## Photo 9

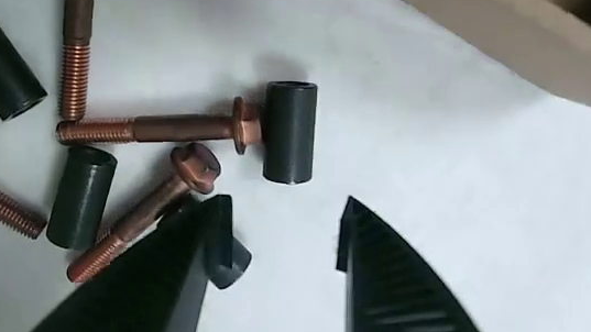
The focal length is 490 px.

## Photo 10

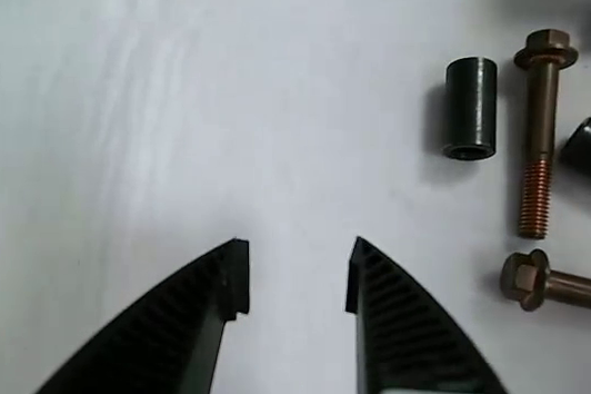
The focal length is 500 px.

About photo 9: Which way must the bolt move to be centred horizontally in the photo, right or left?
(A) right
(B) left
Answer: (A)
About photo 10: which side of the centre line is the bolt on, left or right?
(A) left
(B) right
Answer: (B)
